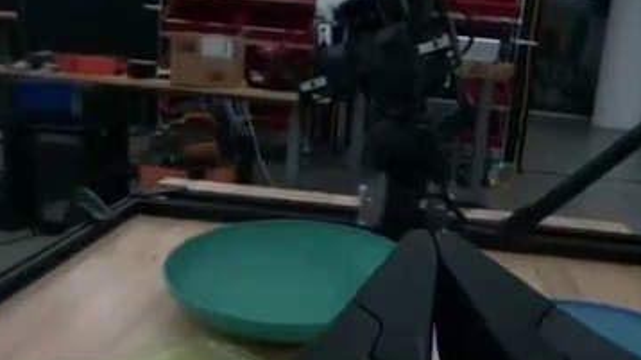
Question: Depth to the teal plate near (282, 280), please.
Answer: approximately 64.5 centimetres

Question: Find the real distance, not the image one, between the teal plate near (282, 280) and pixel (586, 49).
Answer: approximately 412.5 centimetres

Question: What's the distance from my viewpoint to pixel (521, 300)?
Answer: approximately 7.4 centimetres

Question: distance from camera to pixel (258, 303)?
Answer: approximately 59.6 centimetres

